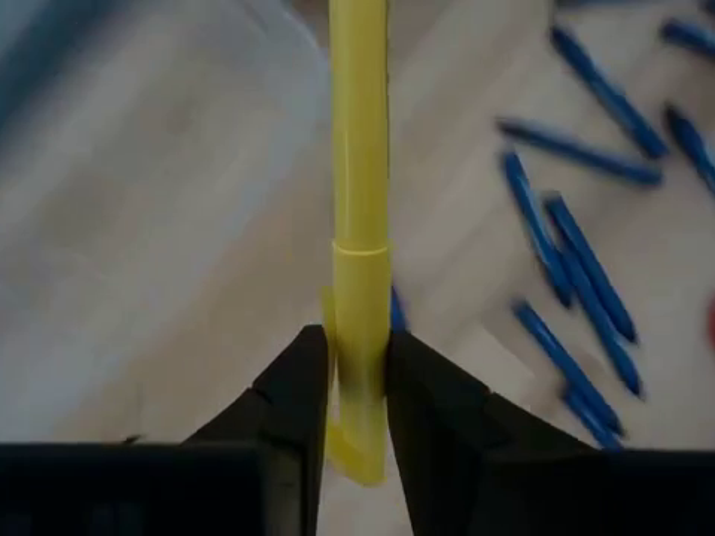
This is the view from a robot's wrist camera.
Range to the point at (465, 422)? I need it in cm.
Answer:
6.7
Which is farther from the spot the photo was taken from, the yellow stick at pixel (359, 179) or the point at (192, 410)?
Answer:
point at (192, 410)
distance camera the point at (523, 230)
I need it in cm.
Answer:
25.7
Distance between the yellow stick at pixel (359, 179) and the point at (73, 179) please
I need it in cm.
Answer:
21.9
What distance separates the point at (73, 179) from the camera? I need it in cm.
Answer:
23.9
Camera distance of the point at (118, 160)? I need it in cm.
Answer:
24.0
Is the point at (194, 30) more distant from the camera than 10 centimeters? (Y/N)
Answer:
Y
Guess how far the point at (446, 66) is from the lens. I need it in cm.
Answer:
25.1
